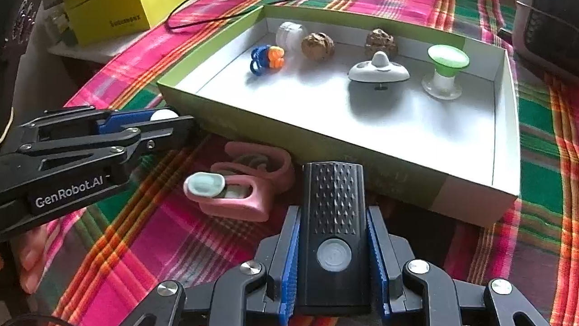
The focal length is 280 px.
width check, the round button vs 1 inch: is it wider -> no
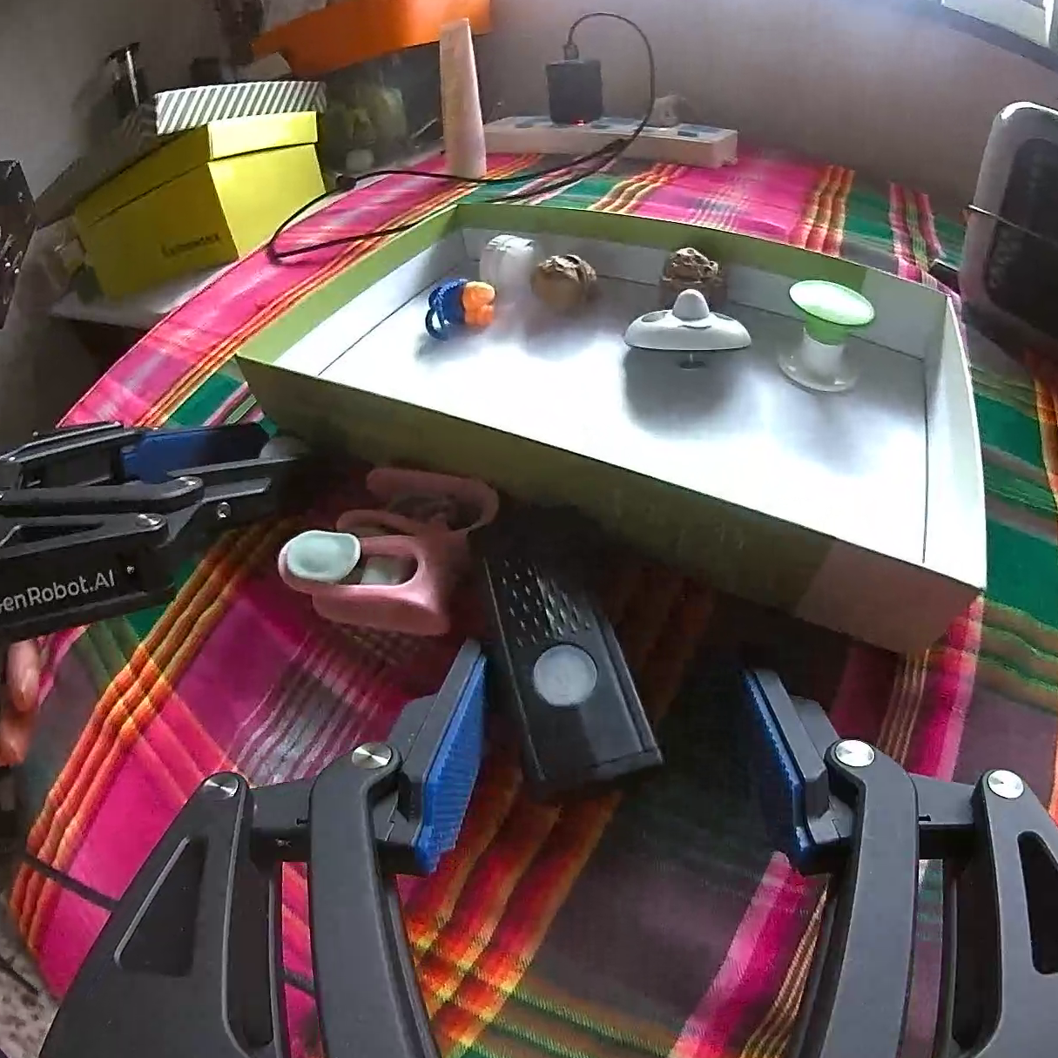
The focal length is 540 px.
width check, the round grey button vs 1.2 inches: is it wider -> no
